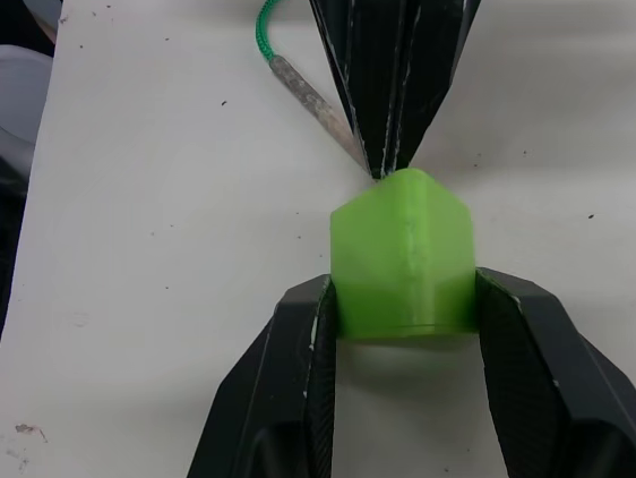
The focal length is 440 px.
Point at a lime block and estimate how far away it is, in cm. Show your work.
Location: (403, 257)
Endpoints: (395, 171), (408, 338)
Size in pixels = √((408 - 395)² + (338 - 171)²) = 168 px
Actual size ≈ 3.0 cm
Distance from the camera = focal length × actual size / size in pixels = 440 × 3.0 / 168 = 7.9 cm
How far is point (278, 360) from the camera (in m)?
0.066
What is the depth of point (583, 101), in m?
0.116
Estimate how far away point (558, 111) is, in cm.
11.5
